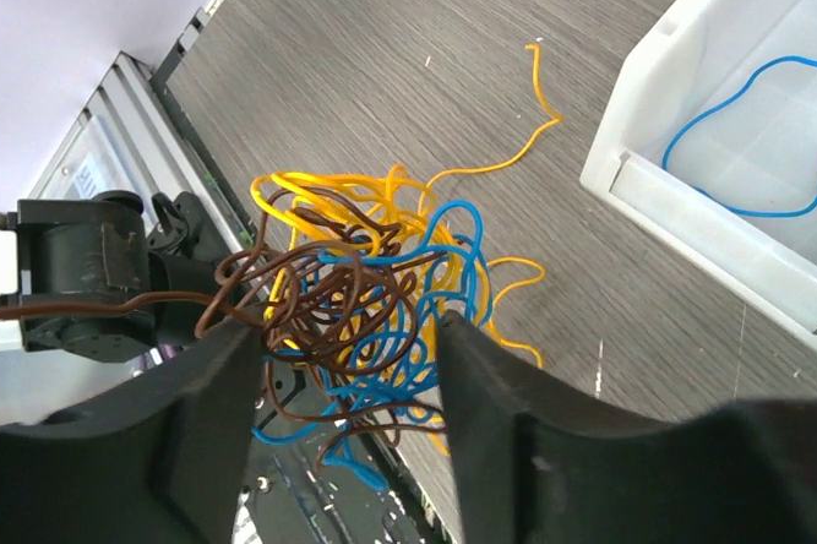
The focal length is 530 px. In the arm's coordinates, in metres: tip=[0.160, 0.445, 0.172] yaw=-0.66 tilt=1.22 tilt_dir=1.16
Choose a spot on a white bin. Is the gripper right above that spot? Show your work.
White bin: at (762, 10)
Going straight down, the gripper lands at: (514, 357)
Offset right in the picture ≈ 0.124 m
Offset up in the picture ≈ 0.132 m
Picture right, in the arm's axes = (cos(yaw), sin(yaw)) = (cos(-0.66), sin(-0.66)) = (0.790, -0.613)
Picture up, in the arm's axes = (-sin(yaw), cos(yaw)) = (0.613, 0.790)
Move = offset right × picture right + offset up × picture up = 0.124 × (0.790, -0.613) + 0.132 × (0.613, 0.790) = (0.179, 0.028) m
Goal = tip + move = (0.160, 0.445) + (0.179, 0.028) = (0.339, 0.473) m
Distance to move = √(0.179² + 0.028²) = 0.181 m
Lined up (within 0.02 m)? 0.181 ≥ 0.02, so no
